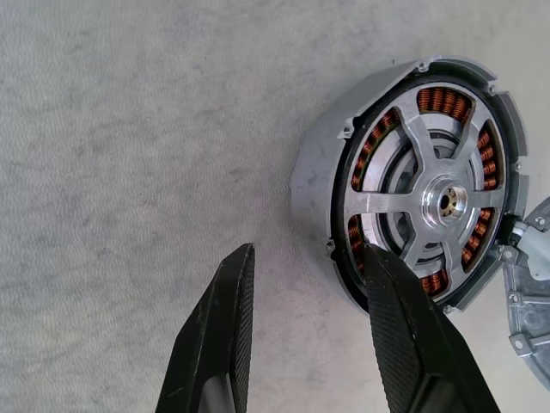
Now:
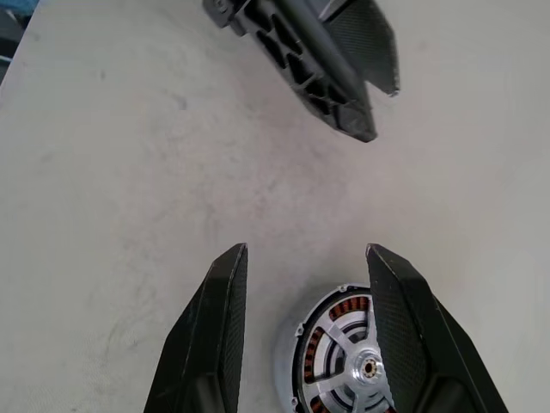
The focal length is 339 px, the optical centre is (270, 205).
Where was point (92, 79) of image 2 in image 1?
out of view
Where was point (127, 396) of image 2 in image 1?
[65, 69]
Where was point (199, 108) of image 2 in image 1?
out of view
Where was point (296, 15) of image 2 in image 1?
out of view
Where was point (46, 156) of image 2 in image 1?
out of view
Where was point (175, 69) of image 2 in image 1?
out of view
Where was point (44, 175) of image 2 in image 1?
out of view
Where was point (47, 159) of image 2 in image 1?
out of view
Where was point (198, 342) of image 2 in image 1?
on the gripper
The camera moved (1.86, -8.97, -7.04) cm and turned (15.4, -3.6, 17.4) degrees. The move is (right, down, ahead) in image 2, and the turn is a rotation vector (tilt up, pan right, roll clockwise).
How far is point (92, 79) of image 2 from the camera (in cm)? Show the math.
Same point in image 1: out of view, so can't triangulate
Depth by eye: about 19.6 cm
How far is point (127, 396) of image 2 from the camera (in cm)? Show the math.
Same point in image 1: (65, 69)
Lens distortion: small
Corrected for the turn = (65, 69) rotated by (-15.4, 3.6, -17.4) degrees = (85, 226)
Disparity in y = 226 - 396 = -170 px
Pixels from centre = 226 - 205 = 21 px
Depth = (focal length * move down - pixels from centre * move ahead) / disparity = (339 * (-8.97) - 21 * (-7.04)) / (-170) = (-3040.83 - (-147.84)) / (-170) = -2892.99 / (-170) = 17.0 cm
